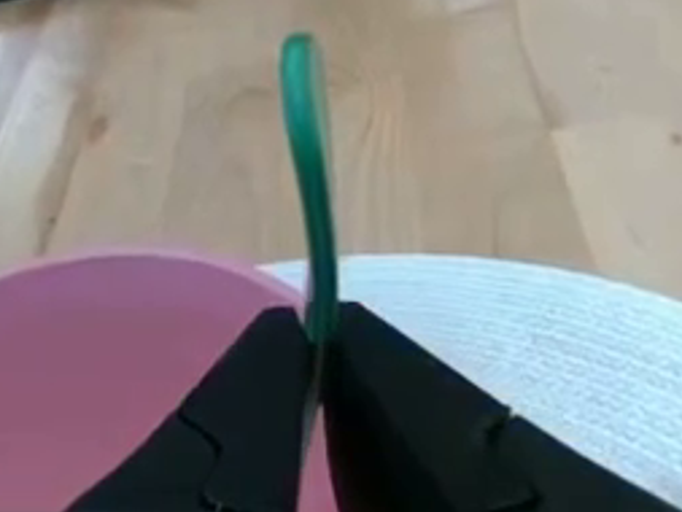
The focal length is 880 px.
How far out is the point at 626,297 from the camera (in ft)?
0.838

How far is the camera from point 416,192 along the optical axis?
12.07 inches

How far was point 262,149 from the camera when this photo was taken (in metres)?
0.341

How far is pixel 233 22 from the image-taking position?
0.416 meters

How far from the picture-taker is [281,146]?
1.114 ft

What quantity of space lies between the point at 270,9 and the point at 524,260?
206mm

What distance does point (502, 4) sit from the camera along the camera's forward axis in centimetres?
37.9

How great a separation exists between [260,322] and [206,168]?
0.814ft

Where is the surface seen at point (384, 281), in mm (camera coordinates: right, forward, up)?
(12, 277, -7)

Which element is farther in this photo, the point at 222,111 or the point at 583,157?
the point at 222,111

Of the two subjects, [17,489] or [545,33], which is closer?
[17,489]

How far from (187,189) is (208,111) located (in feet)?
0.165

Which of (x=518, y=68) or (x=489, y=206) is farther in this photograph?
(x=518, y=68)

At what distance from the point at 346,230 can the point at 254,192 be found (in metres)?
0.043

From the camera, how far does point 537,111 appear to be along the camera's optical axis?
0.324 meters

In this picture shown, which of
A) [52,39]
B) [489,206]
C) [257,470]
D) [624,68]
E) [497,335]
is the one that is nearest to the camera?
[257,470]

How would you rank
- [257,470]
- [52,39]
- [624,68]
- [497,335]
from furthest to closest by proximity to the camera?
1. [52,39]
2. [624,68]
3. [497,335]
4. [257,470]

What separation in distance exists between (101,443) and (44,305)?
0.040 metres

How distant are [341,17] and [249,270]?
9.40 inches

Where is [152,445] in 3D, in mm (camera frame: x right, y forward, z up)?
(-15, 68, -15)

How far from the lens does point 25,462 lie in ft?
0.732

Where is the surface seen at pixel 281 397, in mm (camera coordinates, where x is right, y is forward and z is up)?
(-6, 79, -12)

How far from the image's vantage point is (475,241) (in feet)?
0.938
